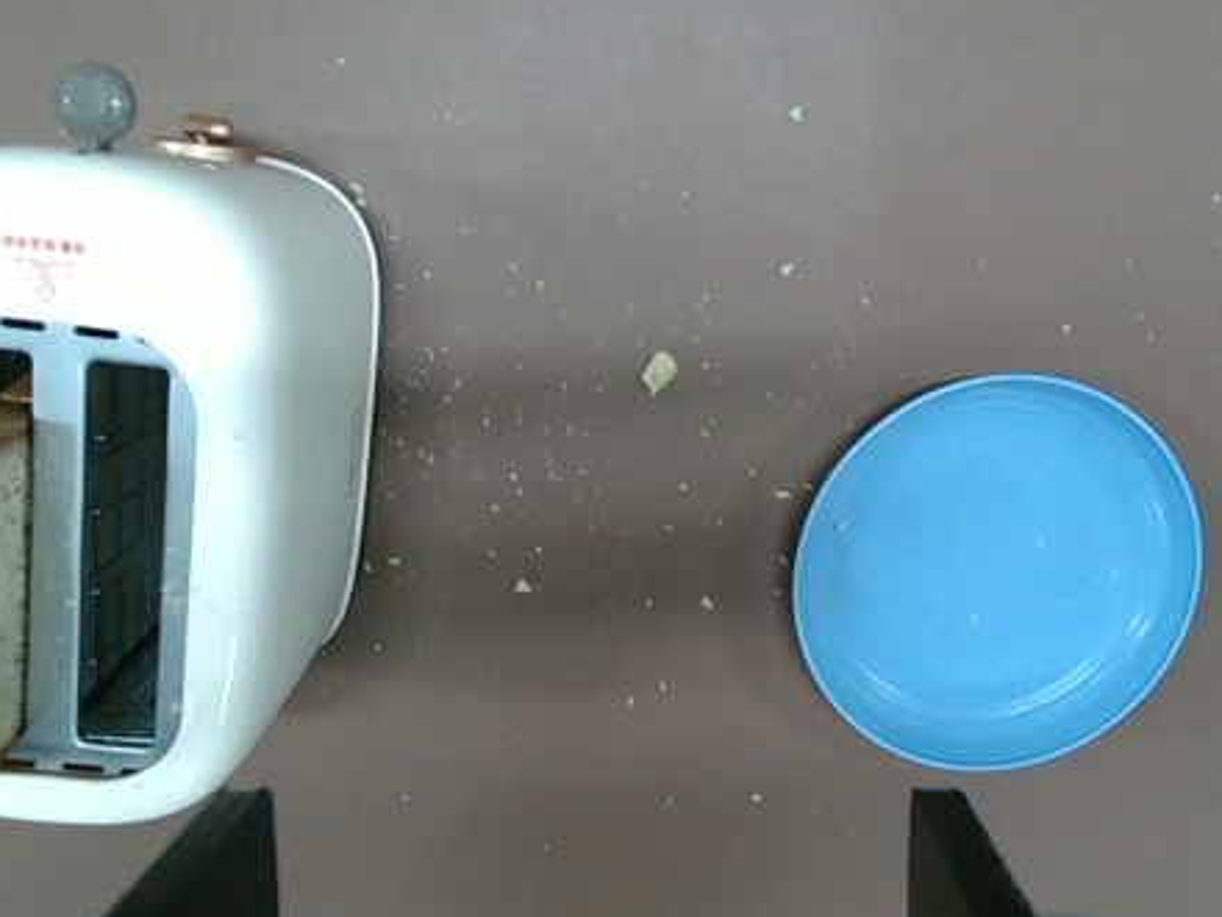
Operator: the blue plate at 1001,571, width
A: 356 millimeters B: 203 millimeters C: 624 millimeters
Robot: B: 203 millimeters
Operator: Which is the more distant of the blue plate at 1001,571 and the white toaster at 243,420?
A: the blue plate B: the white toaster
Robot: A: the blue plate
